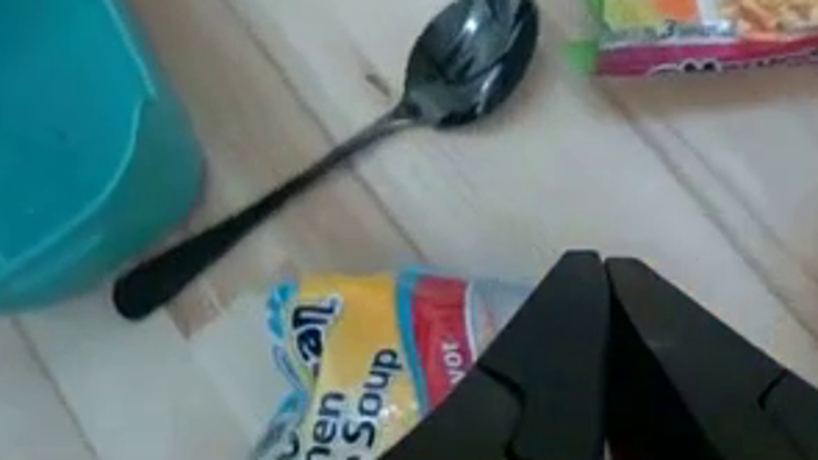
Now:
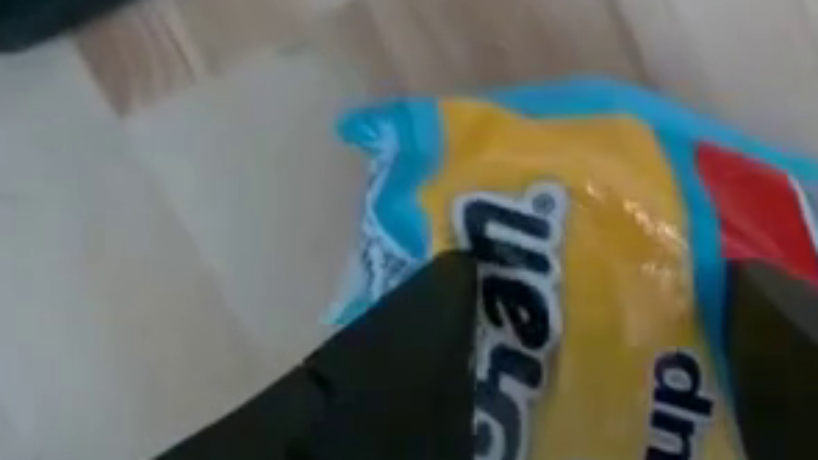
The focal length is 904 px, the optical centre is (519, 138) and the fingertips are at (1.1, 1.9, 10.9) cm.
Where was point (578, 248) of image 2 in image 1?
[345, 316]
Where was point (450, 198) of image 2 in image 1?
[292, 307]
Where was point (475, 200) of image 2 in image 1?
[300, 305]
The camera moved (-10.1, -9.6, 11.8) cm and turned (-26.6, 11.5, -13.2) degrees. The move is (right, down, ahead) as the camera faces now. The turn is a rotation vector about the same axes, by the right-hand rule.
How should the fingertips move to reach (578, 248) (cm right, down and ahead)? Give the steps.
Same point in image 1: (345, 316)
Lens distortion: small
With the camera's turn undone = (345, 316) rotated by (26.6, -11.5, 13.2) degrees = (148, -185)
Shift in y = -185 - 248 = -433 px
Pixels from centre = -185 - 138 = -323 px
Depth = (focal length * move down - pixels from centre * move ahead) / shift = (904 * (-9.6) - (-323) * 11.8) / (-433) = (-8678.4 - (-3811.4)) / (-433) = -4867 / (-433) = 11.2 cm
Right of the camera = (x - centre x) * depth / focal length = (578 - 519) * 11.2 / 904 = 0.7 cm
Down from the camera = (y - centre y) * depth / focal length = (248 - 138) * 11.2 / 904 = 1.4 cm
From the fingertips = (right, down, depth) - fingertips = (0.7, 1.4, 11.2) - (1.1, 1.9, 10.9) = (-0.4, -0.5, 0.3) cm
If I closed now, would that point be between the fingertips? yes
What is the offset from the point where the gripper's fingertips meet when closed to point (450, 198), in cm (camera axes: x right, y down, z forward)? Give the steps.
Same point in image 1: (292, 307)
Lens distortion: small
With the camera's turn undone = (292, 307) rotated by (26.6, -11.5, 13.2) degrees = (86, -211)
Shift in y = -211 - 198 = -409 px
Pixels from centre = -211 - 138 = -349 px
Depth = (focal length * move down - pixels from centre * move ahead) / shift = (904 * (-9.6) - (-349) * 11.8) / (-409) = (-8678.4 - (-4118.2)) / (-409) = -4560.2 / (-409) = 11.1 cm
Right of the camera = (x - centre x) * depth / focal length = (450 - 519) * 11.1 / 904 = -0.8 cm
Down from the camera = (y - centre y) * depth / focal length = (198 - 138) * 11.1 / 904 = 0.7 cm
From the fingertips = (right, down, depth) - fingertips = (-0.8, 0.7, 11.1) - (1.1, 1.9, 10.9) = (-1.9, -1.2, 0.2) cm
If I closed now, would that point be between the fingertips? maybe
